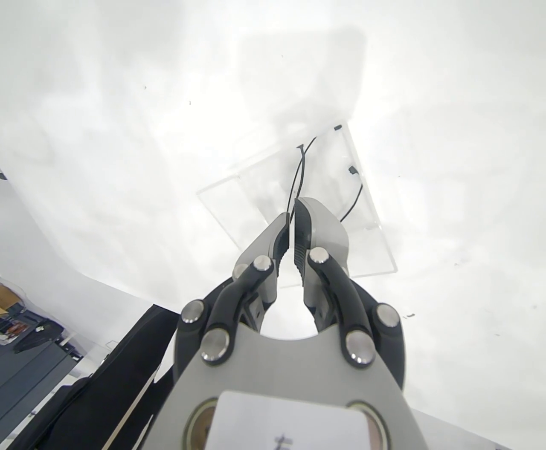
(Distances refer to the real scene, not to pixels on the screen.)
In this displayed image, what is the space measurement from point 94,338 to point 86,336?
15.8cm

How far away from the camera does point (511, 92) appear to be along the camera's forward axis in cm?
9.3

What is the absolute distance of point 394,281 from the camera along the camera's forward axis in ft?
0.560

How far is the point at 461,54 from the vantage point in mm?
90

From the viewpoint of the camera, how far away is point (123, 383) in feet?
1.902

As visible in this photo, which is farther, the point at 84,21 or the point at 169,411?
the point at 84,21

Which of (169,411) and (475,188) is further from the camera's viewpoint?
(475,188)

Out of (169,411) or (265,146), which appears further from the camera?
(265,146)

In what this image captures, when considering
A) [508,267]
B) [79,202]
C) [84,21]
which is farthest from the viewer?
[79,202]

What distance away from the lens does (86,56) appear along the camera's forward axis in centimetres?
12.8

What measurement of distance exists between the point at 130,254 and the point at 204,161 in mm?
196

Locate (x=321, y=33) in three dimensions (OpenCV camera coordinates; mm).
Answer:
(17, -91, 97)

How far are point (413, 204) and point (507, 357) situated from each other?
210 mm

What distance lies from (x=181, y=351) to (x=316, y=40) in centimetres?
14.9

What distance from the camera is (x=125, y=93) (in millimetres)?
136

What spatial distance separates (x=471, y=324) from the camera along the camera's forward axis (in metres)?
0.177

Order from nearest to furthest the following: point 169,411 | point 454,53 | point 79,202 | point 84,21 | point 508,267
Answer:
point 169,411, point 454,53, point 84,21, point 508,267, point 79,202

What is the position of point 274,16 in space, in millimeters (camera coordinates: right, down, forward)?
(-7, -100, 98)

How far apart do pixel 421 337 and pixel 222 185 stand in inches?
10.04

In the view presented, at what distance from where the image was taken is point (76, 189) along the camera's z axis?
0.203m

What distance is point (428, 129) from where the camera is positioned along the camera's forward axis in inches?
4.26

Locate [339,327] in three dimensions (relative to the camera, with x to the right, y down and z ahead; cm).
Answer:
(1.7, 4.0, 6.4)

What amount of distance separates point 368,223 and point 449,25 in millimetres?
113
